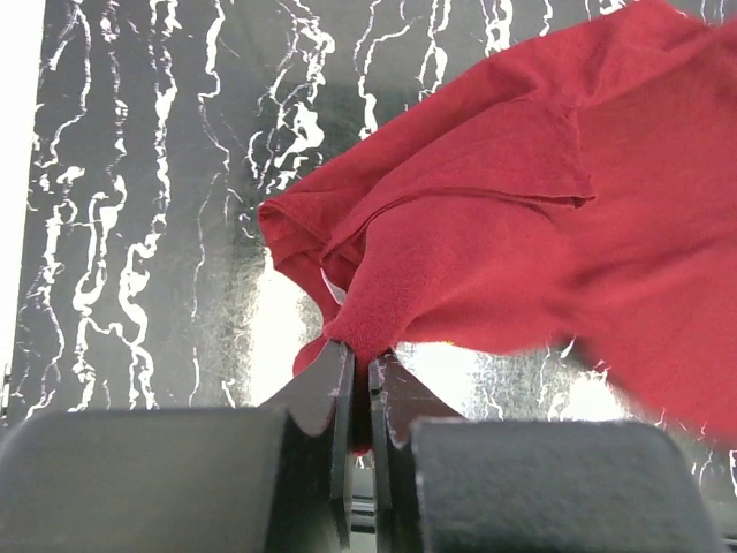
Along the viewing direction, how far away is the surface at column 645, row 319?
=> About 34.9 cm from the camera.
Which is nearer to us in this shot, the surface at column 150, row 283 or the surface at column 536, row 454?
=> The surface at column 536, row 454 is in front.
please estimate depth for the surface at column 175, row 275
=> Close to 39.0 cm.
Quick one: depth of the surface at column 156, row 167?
=> Estimated at 38.7 cm.
Is the surface at column 156, row 232 less than 90 cm out from the lens?
=> Yep
What is the depth value of the surface at column 230, row 298?
=> 39.1 cm.
